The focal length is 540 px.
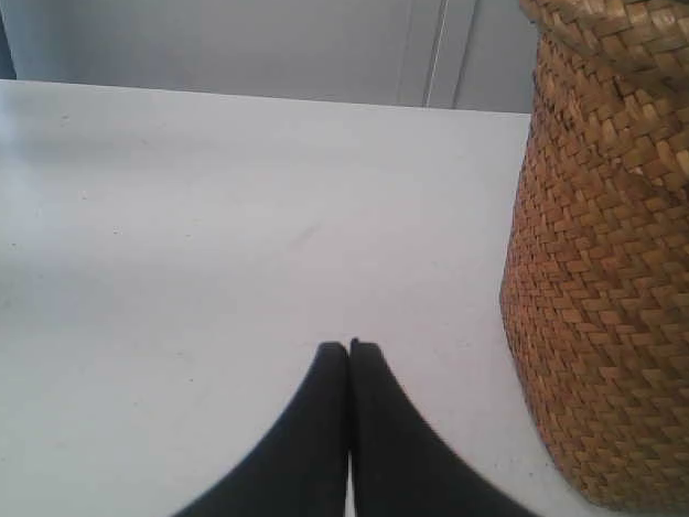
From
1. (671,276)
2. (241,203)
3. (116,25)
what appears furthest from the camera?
(116,25)

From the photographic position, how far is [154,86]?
3.607ft

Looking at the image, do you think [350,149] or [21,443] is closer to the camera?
[21,443]

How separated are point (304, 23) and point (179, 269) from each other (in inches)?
31.42

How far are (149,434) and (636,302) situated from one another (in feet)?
0.776

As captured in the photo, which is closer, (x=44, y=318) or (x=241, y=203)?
(x=44, y=318)

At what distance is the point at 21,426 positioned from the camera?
283mm

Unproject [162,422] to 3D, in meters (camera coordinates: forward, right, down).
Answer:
(0.293, -0.096, 0.087)

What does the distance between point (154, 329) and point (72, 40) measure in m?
0.927

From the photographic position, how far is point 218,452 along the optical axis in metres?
0.281

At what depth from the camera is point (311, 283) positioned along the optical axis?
15.87 inches

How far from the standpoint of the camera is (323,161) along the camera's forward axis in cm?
59.2

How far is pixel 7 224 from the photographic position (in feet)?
1.407

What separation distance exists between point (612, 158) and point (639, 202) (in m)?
0.018

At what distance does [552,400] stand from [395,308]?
0.139 metres

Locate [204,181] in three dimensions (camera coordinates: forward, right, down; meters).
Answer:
(0.524, -0.136, -0.075)

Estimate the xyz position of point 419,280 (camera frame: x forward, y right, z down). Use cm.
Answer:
(42.1, 5.8, 1.7)

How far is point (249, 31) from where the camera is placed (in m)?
1.050

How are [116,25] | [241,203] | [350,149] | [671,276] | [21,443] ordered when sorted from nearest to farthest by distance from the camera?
1. [671,276]
2. [21,443]
3. [241,203]
4. [350,149]
5. [116,25]

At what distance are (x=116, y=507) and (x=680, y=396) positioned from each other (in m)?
0.240

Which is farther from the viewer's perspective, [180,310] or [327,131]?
[327,131]

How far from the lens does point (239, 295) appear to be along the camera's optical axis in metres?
0.384

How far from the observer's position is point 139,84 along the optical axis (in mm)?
1096
